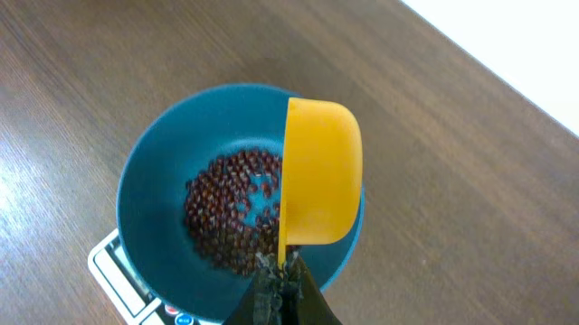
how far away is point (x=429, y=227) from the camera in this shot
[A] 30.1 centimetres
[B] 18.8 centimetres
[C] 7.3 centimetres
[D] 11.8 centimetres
A
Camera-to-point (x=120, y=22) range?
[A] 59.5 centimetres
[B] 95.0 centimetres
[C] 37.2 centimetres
C
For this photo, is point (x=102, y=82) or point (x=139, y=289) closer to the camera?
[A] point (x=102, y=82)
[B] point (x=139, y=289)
B
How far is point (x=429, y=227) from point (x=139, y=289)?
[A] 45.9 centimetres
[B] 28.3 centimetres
B
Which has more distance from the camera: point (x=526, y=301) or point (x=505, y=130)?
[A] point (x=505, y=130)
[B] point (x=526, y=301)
A
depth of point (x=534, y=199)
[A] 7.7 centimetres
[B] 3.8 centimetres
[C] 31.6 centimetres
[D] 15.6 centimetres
C
